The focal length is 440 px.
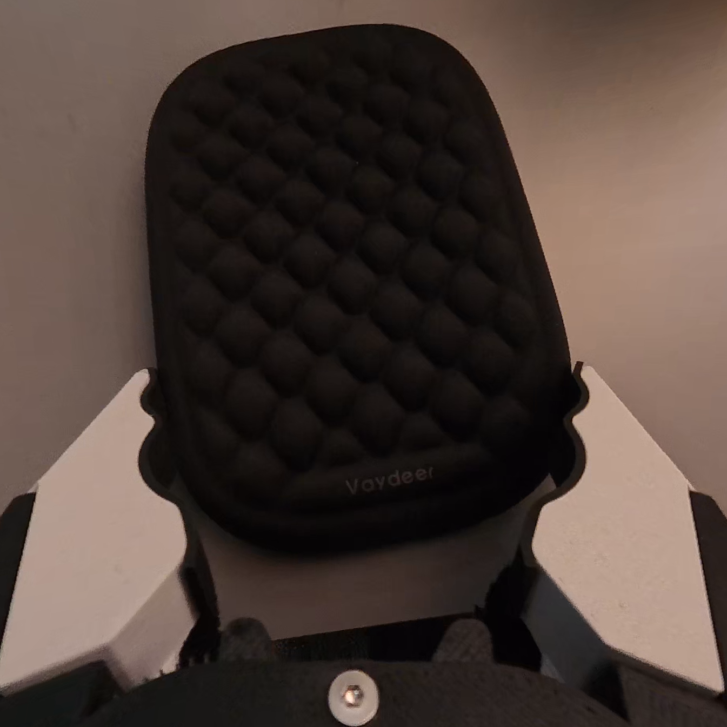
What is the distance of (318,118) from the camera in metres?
0.155

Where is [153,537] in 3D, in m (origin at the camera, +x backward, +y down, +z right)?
(-0.072, 0.030, -0.036)

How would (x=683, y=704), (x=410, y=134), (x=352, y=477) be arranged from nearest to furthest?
1. (x=683, y=704)
2. (x=352, y=477)
3. (x=410, y=134)

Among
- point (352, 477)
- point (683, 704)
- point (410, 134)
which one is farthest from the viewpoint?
point (410, 134)

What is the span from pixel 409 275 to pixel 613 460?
7.6cm

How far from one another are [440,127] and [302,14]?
0.096 meters

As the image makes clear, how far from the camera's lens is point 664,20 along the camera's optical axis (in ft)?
0.624

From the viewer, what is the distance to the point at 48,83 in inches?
7.40

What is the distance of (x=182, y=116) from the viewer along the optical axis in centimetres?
15.7

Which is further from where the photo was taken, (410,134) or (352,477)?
(410,134)

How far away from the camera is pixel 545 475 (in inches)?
4.89

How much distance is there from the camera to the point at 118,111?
0.183 meters

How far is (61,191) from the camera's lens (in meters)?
0.171

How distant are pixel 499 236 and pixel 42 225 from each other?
6.46 inches

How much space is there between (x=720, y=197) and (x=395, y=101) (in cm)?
12.3

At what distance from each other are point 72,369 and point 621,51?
243 millimetres

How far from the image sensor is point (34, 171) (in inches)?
6.87

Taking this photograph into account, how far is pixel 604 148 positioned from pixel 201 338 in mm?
163

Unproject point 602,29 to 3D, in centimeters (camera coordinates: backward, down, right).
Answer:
(-19.0, -13.5, 9.8)

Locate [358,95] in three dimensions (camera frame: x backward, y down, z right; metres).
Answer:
(-0.158, -0.091, -0.002)

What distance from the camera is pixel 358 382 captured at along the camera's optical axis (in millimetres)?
126

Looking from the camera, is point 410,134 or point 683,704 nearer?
point 683,704
